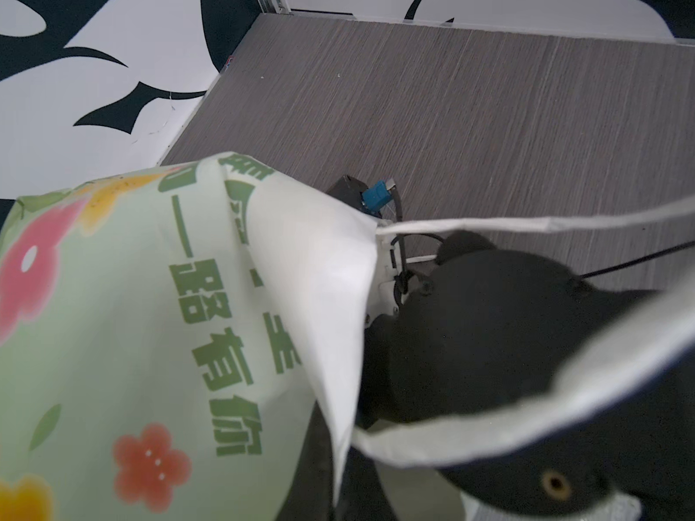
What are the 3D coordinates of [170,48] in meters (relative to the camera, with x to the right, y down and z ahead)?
(-0.246, -0.275, 0.380)

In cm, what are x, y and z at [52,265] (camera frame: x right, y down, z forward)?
(-14.9, 0.2, 13.8)

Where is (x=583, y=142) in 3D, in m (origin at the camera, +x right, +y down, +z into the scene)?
(0.213, -0.101, 0.272)

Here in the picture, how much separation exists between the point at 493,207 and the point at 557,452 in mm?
238

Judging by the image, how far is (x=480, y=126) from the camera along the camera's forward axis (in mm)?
299

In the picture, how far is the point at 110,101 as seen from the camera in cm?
34.0

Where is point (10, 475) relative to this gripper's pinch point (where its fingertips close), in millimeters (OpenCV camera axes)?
(-145, 42, 30)

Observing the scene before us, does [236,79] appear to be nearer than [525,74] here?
No

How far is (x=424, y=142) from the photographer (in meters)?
0.31

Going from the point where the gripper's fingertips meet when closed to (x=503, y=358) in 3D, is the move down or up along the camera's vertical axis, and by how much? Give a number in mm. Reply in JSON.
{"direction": "up", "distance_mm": 25}

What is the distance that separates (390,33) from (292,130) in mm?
178

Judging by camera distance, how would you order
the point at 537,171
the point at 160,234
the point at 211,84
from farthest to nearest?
1. the point at 211,84
2. the point at 537,171
3. the point at 160,234

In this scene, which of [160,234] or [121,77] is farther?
[121,77]

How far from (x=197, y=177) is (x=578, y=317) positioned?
0.459 ft

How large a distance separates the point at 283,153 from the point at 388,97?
0.452 ft

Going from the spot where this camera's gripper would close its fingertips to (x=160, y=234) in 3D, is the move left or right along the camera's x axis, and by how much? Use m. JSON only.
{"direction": "left", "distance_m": 0.081}

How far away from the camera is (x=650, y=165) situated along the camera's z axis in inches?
10.00

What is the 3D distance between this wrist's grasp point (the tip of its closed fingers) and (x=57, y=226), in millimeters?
166

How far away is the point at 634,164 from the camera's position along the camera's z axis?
10.11 inches

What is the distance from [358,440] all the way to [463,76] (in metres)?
0.36

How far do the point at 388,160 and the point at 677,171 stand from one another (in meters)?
0.23

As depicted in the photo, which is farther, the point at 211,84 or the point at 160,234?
the point at 211,84

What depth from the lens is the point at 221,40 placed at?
0.44 metres

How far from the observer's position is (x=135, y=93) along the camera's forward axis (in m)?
0.36

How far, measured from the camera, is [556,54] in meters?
0.31

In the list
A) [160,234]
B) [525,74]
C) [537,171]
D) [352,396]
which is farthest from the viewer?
[525,74]

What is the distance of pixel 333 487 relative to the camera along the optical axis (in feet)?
0.21
